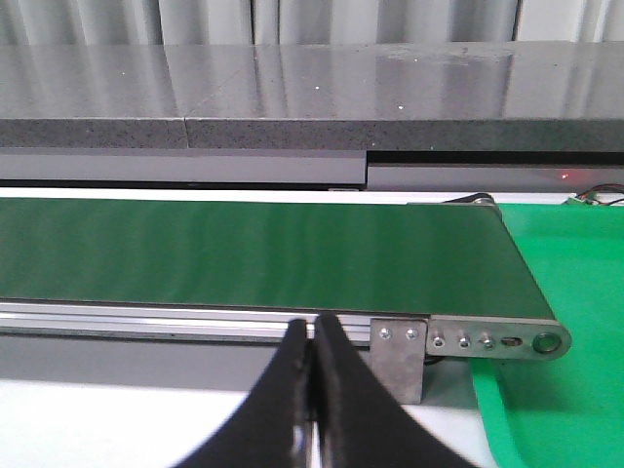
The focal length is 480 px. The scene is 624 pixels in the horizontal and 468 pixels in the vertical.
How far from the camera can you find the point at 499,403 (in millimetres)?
268

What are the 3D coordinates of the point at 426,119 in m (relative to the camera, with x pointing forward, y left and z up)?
(0.542, -0.125, 0.118)

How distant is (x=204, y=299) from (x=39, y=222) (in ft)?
0.62

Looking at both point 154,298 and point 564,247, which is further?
point 564,247

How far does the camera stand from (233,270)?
329 millimetres

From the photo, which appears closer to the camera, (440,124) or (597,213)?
(597,213)

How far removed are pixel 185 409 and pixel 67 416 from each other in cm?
7.4

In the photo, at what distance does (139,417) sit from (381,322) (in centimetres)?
16.6

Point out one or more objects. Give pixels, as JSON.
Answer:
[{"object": "green tray", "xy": [566, 322]}]

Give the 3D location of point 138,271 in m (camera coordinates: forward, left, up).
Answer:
(0.332, 0.122, -0.033)

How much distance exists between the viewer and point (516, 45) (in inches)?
38.20

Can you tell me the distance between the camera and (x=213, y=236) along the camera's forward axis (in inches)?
14.58

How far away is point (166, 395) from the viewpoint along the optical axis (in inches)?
12.63

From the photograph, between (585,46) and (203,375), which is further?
(585,46)

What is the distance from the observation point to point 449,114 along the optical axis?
0.56 m

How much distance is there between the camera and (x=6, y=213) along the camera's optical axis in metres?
0.41

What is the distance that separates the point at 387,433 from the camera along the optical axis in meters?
0.07

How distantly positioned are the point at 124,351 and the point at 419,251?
23.0cm
